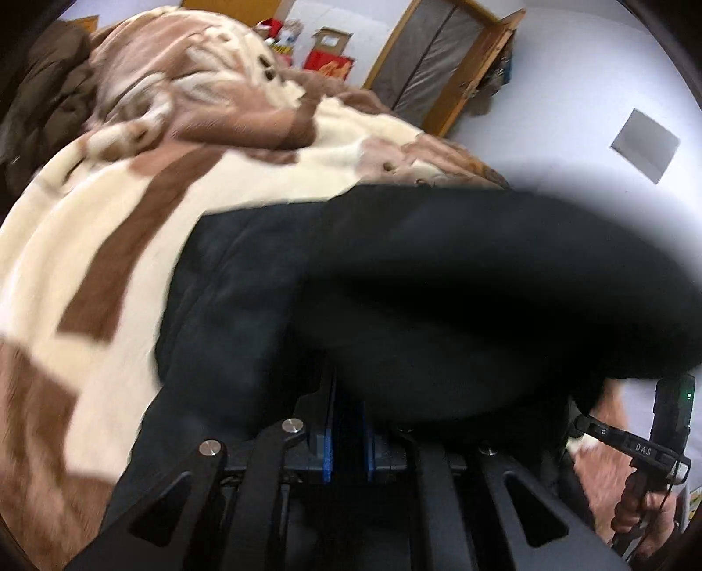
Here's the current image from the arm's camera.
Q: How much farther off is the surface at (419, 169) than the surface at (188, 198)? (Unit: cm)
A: The depth gap between the surface at (188, 198) and the farther surface at (419, 169) is 30.6 centimeters.
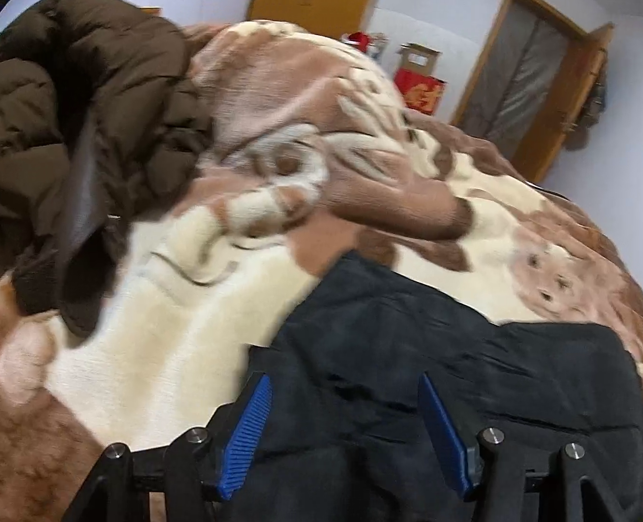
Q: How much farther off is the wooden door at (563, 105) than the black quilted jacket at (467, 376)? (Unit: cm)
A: The depth gap between the black quilted jacket at (467, 376) and the farther wooden door at (563, 105) is 127.2 centimeters.
